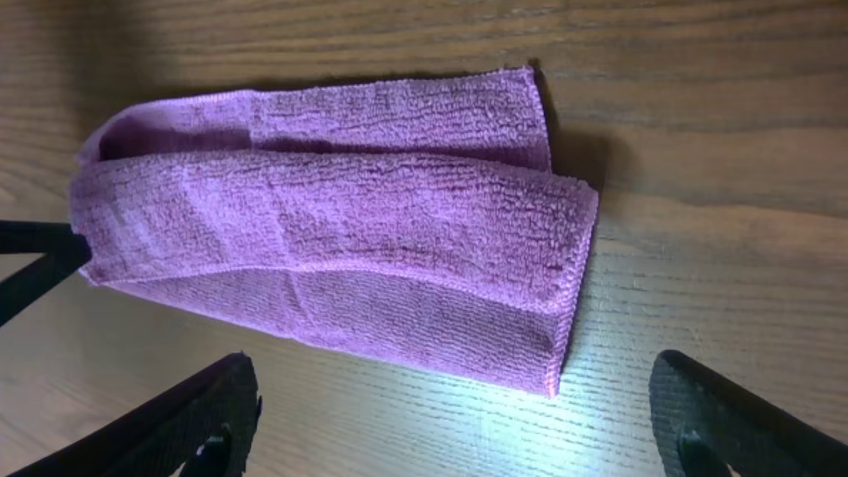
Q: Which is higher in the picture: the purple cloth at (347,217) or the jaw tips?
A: the purple cloth at (347,217)
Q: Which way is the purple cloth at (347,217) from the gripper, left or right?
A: left
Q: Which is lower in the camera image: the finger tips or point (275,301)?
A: the finger tips
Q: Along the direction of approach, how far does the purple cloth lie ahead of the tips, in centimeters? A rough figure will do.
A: 11 centimetres
